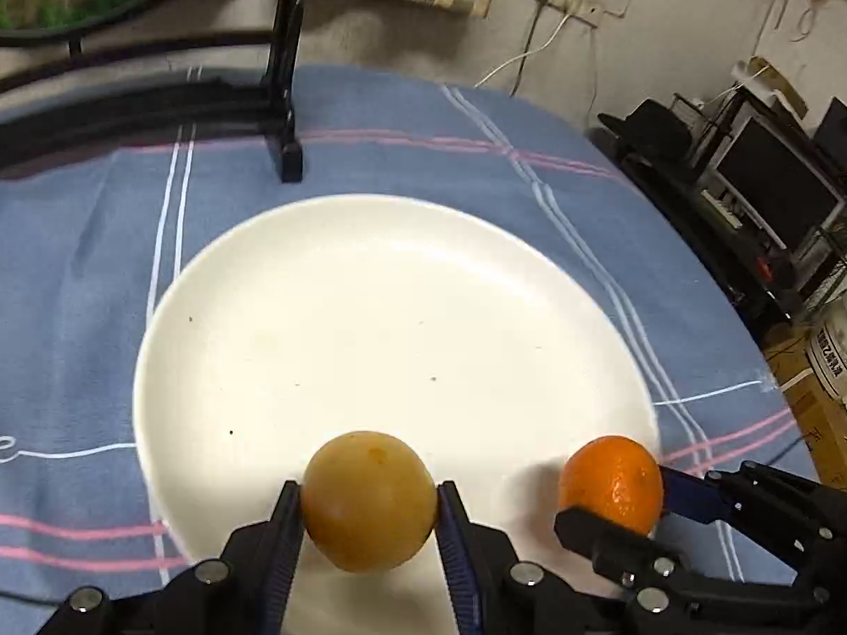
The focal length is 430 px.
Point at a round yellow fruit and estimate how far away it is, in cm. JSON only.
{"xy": [369, 501], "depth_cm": 9.8}
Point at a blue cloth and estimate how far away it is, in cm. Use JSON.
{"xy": [16, 329], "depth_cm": 18.4}
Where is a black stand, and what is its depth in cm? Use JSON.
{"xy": [283, 78], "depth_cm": 28.1}
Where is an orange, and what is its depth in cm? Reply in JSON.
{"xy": [612, 484], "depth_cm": 13.7}
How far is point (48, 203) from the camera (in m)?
0.239
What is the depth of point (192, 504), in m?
0.140
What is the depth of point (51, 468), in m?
0.154
